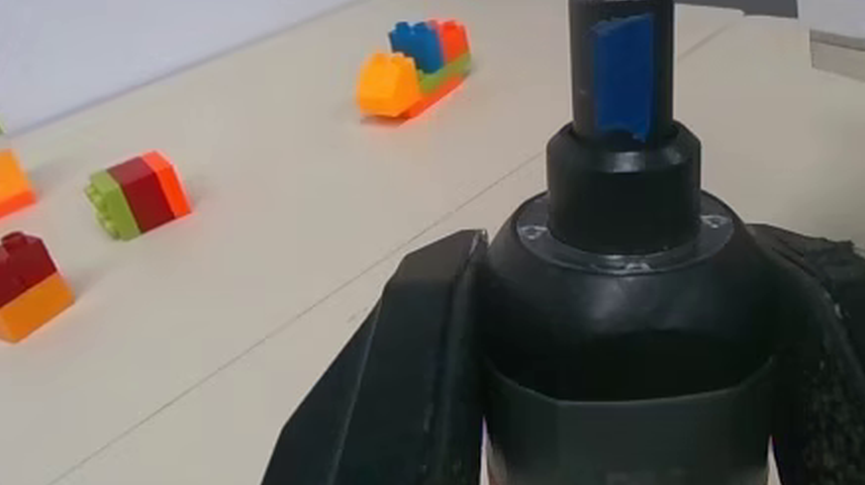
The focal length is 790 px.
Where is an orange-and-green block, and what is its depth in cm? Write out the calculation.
Position in the image: (402, 80)
Edge pixels: (413, 24), (413, 115)
Size in pixels = 115 - 24 = 91 px
True size ≈ 6.2 cm
Distance from the camera = focal length · true size / size in pixels = 790 · 6.2 / 91 = 53.8 cm
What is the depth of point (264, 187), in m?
0.447
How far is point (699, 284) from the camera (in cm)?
7.6
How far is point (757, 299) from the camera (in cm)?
7.8
